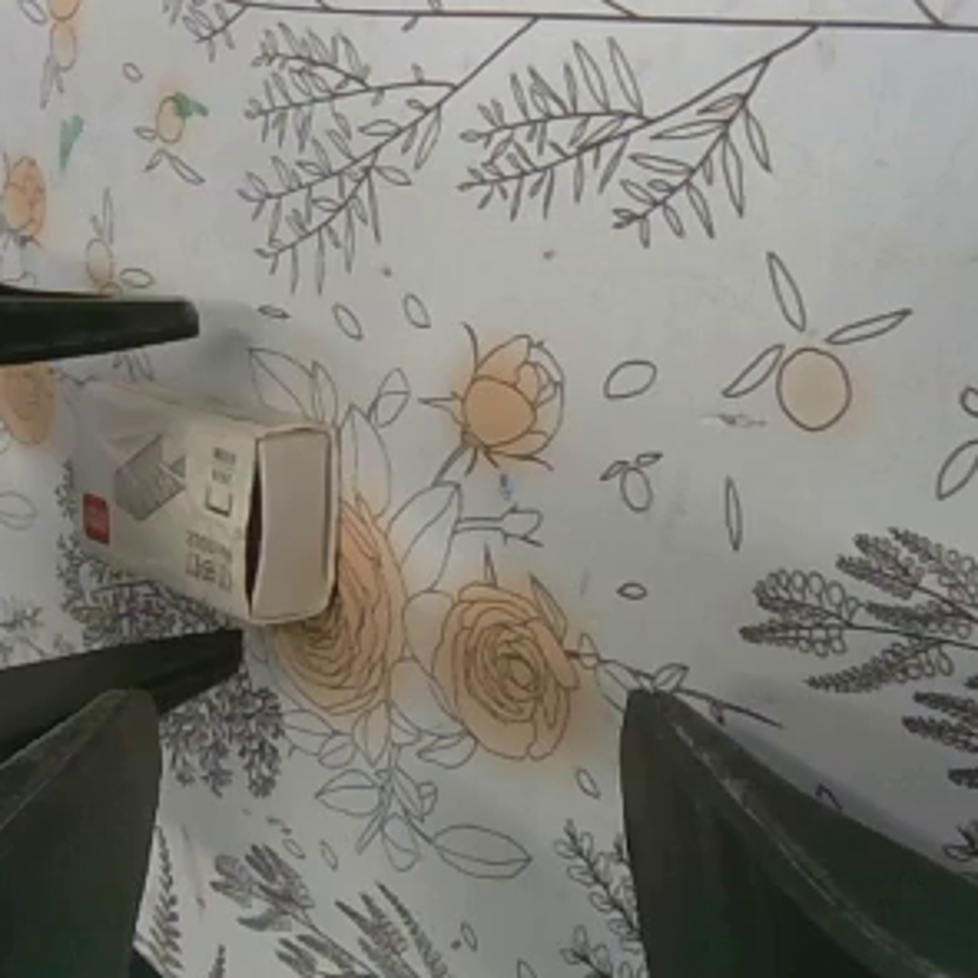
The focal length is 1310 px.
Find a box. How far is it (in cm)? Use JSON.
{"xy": [210, 498], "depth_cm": 20.6}
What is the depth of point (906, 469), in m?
0.14
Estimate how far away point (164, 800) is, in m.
0.27
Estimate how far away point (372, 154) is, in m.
0.19
